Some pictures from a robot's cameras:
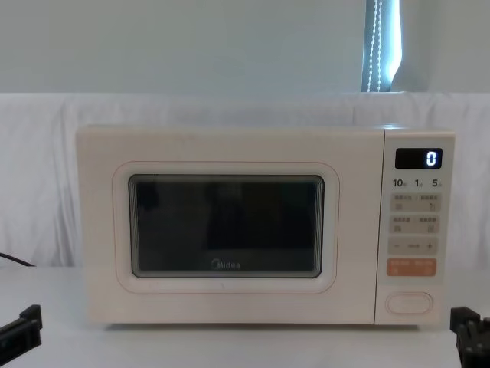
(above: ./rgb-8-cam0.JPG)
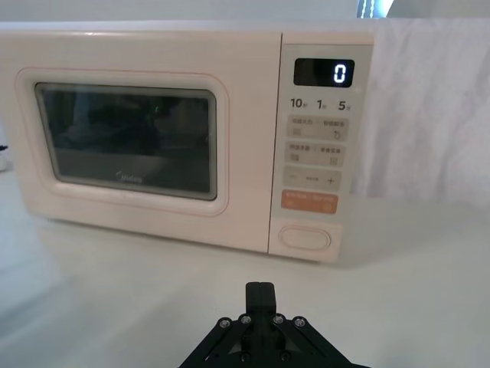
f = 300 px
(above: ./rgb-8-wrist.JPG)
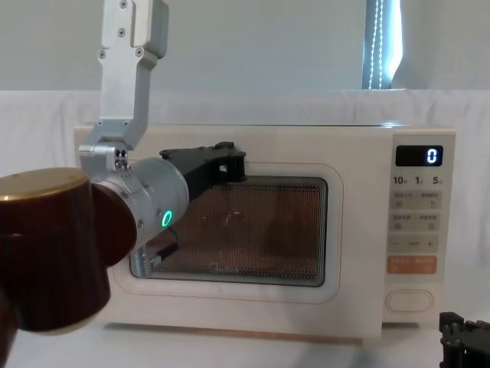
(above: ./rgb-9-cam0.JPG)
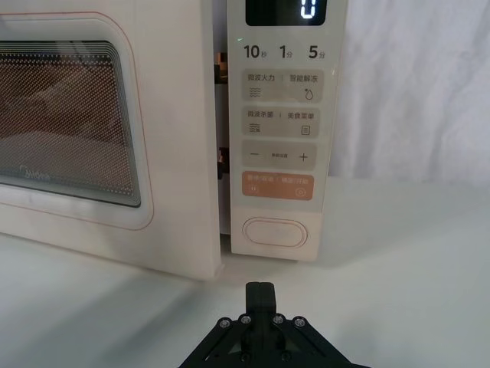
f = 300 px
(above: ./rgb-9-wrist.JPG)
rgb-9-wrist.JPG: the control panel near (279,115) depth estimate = 224mm
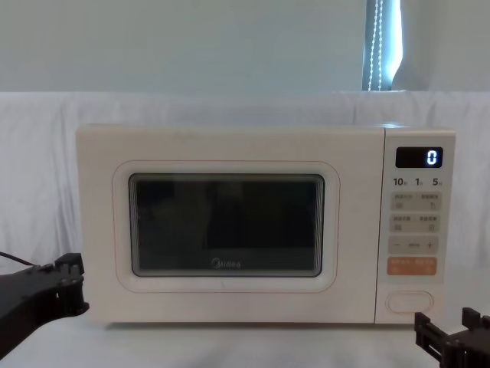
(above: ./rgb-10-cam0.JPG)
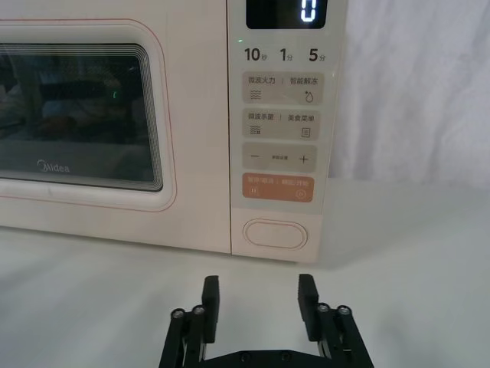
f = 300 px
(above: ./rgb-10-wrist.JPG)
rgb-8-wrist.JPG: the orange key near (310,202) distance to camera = 320mm
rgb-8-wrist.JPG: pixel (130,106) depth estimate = 331mm
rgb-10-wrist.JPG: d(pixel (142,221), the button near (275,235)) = 128mm
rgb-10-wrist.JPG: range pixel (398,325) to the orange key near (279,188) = 142mm
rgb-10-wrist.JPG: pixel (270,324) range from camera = 233mm
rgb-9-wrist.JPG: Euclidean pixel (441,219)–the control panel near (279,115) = 281mm
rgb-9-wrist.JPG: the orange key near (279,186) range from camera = 248mm
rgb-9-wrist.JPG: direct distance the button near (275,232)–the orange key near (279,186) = 45mm
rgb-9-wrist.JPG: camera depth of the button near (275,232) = 268mm
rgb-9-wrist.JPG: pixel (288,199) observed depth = 251mm
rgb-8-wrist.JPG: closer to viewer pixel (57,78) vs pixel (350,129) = pixel (350,129)
